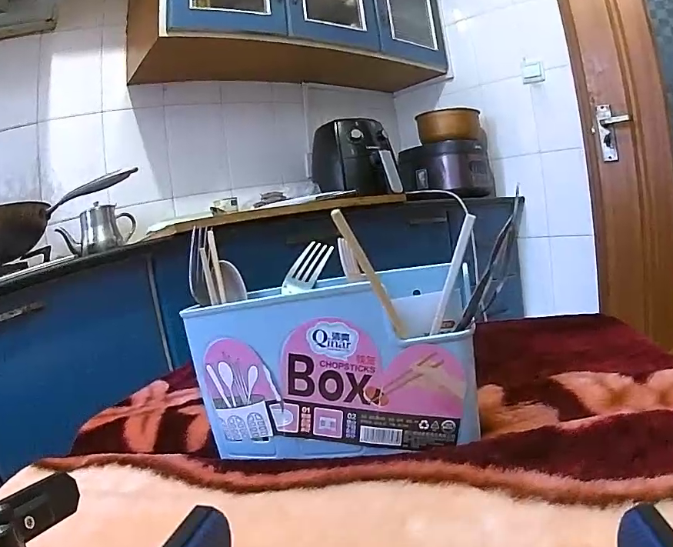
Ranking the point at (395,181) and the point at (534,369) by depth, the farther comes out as the point at (395,181).
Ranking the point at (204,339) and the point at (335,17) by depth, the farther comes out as the point at (335,17).
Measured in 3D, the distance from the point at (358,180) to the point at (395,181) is 0.11 m.
